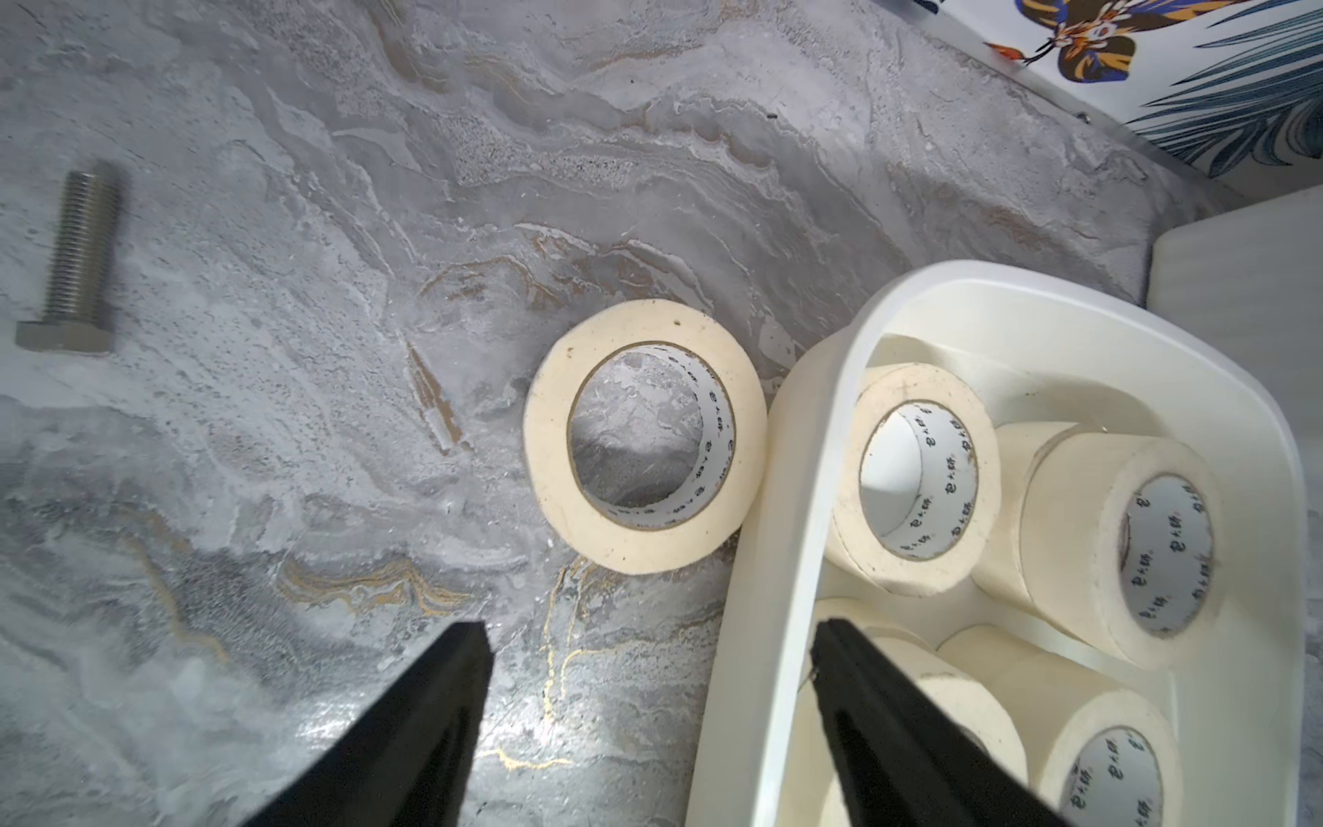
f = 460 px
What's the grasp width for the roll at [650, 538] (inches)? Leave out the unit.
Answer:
4.4
